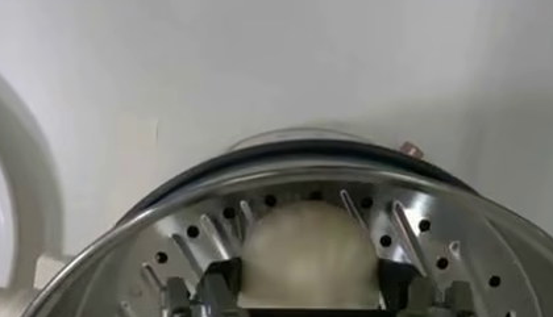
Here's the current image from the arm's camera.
Which has the larger distance to the camera, point <444, 267> or point <58, 34>? Answer in a sentence. The more distant is point <58, 34>.
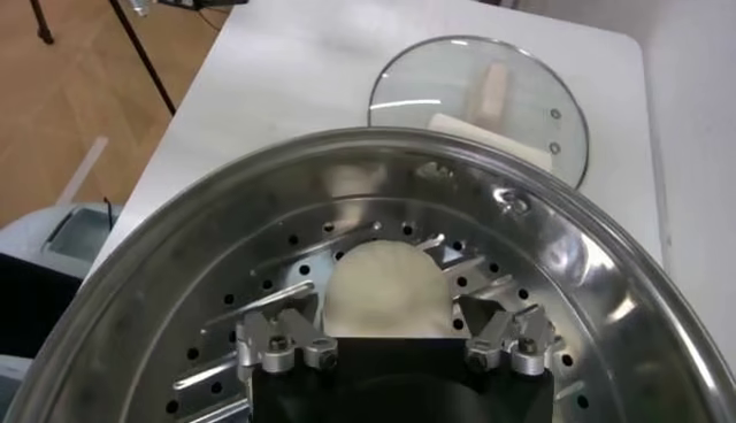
Which has the larger distance to the camera, point <40, 231> or point <534, 346>? Answer in a sentence. The more distant is point <40, 231>.
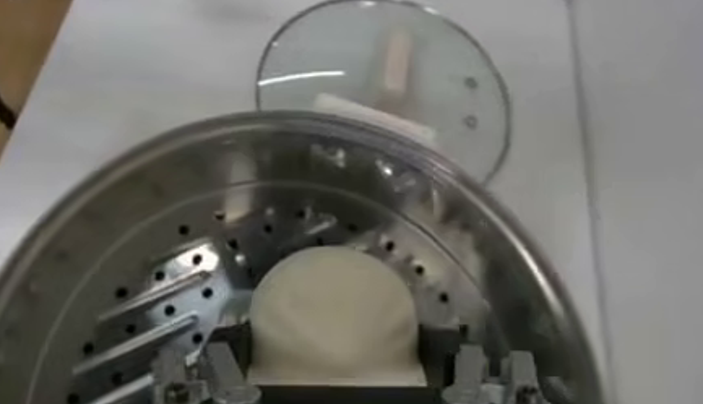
Which has the larger distance to the camera, the tray @ <133, 370> or point <403, 112>? Answer in a sentence. The more distant is point <403, 112>.
